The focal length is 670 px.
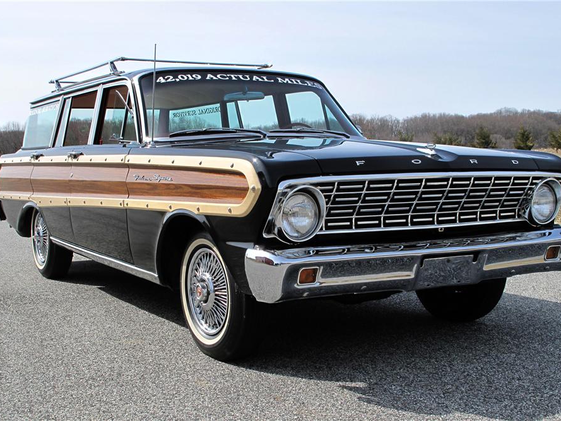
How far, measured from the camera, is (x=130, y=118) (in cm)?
510

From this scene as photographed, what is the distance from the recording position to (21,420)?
10.5 feet

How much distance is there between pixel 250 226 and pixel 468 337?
1.90 meters

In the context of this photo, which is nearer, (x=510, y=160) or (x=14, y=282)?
(x=510, y=160)

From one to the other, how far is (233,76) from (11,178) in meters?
3.36

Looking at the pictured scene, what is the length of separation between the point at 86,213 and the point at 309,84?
2147 mm

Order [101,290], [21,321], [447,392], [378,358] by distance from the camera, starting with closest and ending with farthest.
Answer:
[447,392] < [378,358] < [21,321] < [101,290]

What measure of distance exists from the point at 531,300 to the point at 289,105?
8.57 feet

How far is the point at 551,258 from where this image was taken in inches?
165

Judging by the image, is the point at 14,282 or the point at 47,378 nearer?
the point at 47,378

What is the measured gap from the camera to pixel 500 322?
4880 millimetres

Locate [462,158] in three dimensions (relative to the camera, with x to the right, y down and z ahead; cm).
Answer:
(107, -30, 390)

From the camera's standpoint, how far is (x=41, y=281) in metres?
6.76

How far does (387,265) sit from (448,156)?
81cm

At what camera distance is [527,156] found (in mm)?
4216

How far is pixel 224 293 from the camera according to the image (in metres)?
4.00

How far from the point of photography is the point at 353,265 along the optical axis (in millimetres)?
3486

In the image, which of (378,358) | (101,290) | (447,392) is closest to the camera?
(447,392)

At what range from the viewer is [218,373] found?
3.81m

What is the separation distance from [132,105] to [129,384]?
7.42ft

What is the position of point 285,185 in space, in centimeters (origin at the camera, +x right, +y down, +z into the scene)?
(3, -13, 339)

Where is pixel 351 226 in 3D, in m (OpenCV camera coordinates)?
(0.39, 0.09, 3.66)

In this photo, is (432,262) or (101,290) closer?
(432,262)
